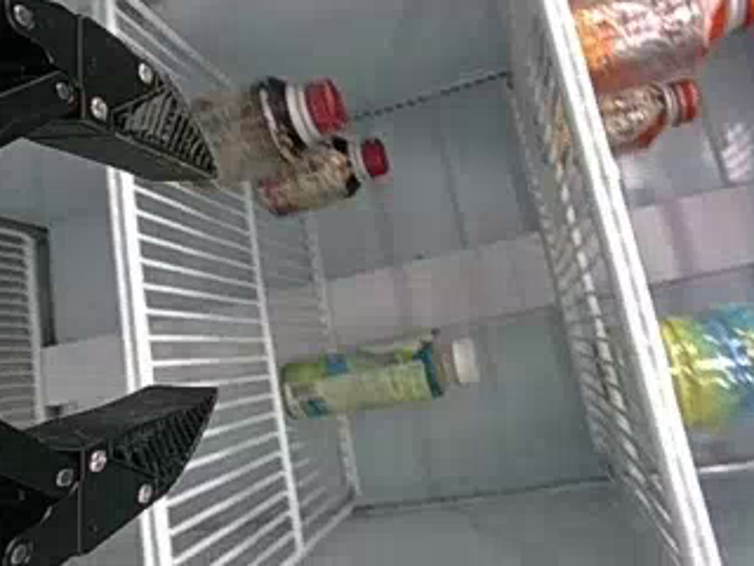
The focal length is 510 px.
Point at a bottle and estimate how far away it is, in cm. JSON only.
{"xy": [340, 166], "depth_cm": 49.1}
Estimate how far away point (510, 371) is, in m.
0.58
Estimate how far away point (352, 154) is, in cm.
49.4
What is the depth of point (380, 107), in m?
0.62
